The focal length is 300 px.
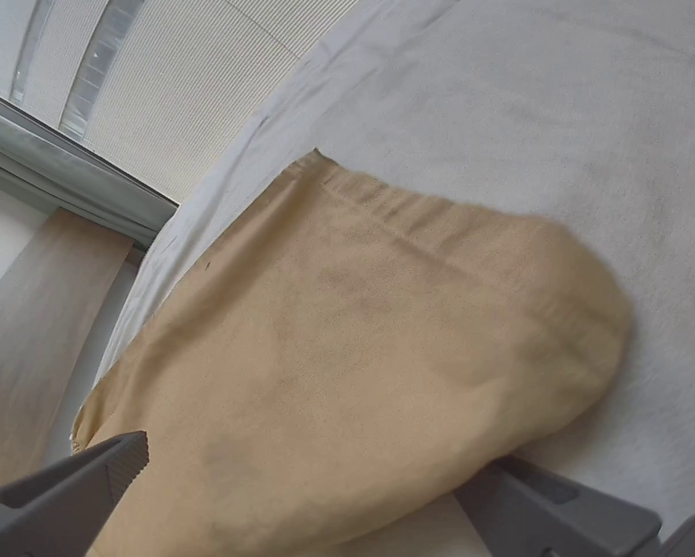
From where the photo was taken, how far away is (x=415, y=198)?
129mm

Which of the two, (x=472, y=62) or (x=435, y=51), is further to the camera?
(x=435, y=51)

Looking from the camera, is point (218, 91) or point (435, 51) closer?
point (435, 51)

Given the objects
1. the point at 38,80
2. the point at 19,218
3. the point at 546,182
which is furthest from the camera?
the point at 19,218

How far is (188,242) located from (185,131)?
771mm

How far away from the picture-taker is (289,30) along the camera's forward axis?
80.8 cm

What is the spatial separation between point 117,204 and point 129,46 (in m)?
0.61

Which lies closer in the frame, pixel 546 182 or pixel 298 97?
pixel 546 182

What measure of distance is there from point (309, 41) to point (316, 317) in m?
1.08

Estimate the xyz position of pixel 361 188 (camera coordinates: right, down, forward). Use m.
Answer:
(0.008, -0.048, 0.160)

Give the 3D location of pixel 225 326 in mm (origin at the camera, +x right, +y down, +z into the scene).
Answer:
(-70, 28, 161)

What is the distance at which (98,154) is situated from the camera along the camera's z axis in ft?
3.04

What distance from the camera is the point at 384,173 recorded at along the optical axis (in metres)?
0.18

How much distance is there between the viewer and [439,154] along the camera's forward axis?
15.4 centimetres

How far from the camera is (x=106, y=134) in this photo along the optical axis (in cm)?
88.8

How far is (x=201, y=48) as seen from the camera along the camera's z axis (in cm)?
78.8

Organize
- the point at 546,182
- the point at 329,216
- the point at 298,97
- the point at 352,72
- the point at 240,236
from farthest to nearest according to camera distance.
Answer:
1. the point at 298,97
2. the point at 352,72
3. the point at 240,236
4. the point at 329,216
5. the point at 546,182

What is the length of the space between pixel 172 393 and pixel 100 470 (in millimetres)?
105

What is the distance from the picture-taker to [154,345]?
6.73 inches

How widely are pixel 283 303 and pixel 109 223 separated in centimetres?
131.8

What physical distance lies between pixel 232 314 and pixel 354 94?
0.25 metres

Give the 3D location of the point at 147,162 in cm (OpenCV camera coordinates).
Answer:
(-80.2, -49.2, 101.1)

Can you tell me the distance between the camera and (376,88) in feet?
0.83
